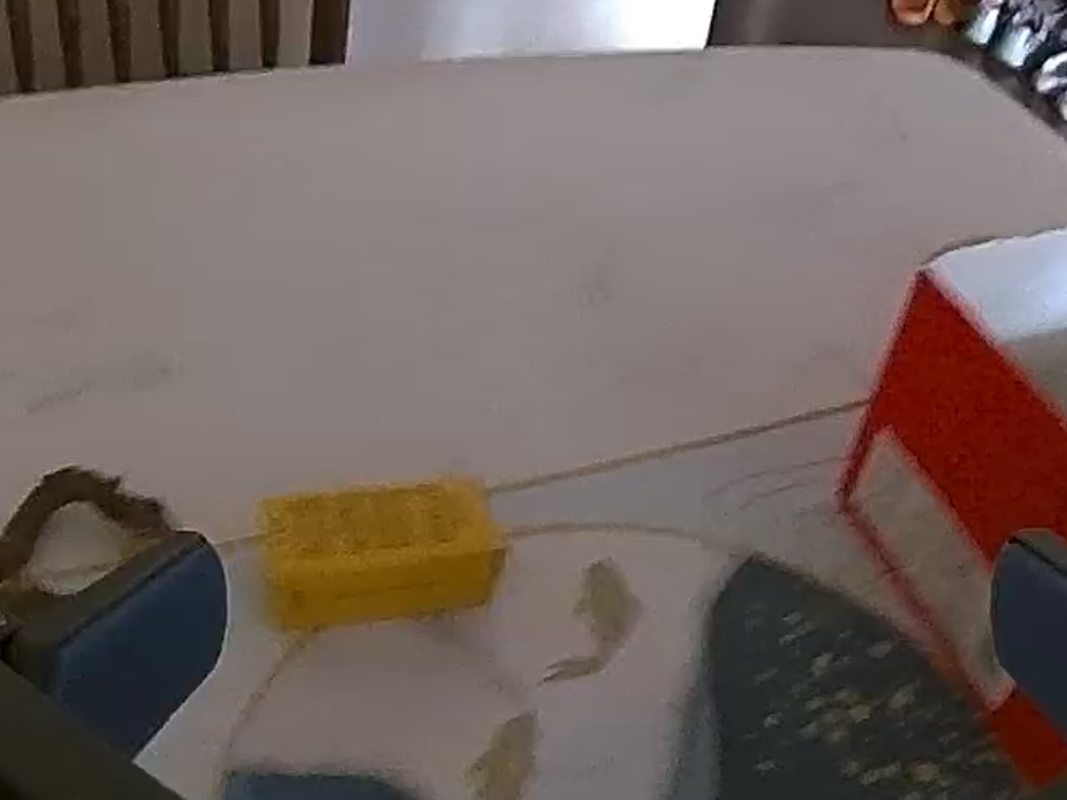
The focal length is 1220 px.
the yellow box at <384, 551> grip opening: 4.1 cm
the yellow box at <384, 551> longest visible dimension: 7.4 cm
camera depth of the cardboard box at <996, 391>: 35.6 cm
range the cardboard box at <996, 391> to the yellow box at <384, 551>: 19.2 cm
